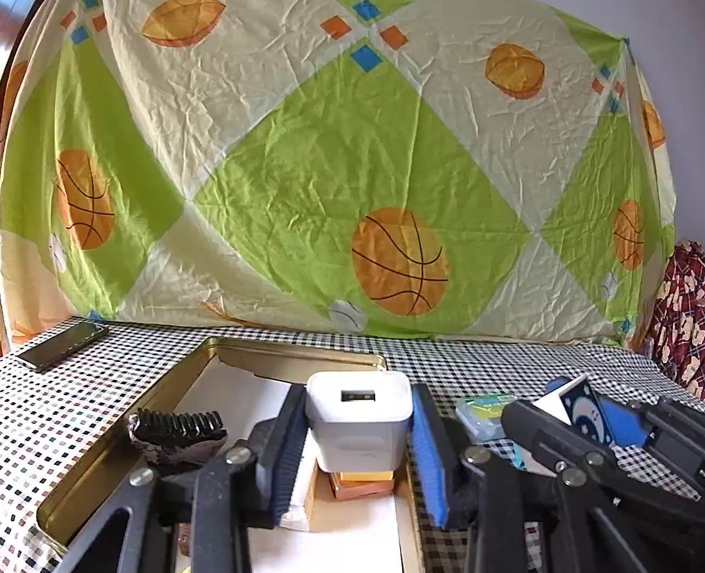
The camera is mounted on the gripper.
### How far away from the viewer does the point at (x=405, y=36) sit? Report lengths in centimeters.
40.1 cm.

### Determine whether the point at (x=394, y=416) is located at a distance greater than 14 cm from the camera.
No.

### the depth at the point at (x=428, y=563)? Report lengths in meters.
0.140 m.

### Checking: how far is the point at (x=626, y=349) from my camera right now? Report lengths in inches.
20.4 in.

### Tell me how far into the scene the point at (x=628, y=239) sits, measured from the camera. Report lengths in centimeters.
53.0 cm.

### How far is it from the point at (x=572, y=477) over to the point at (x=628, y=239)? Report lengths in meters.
0.742 m.

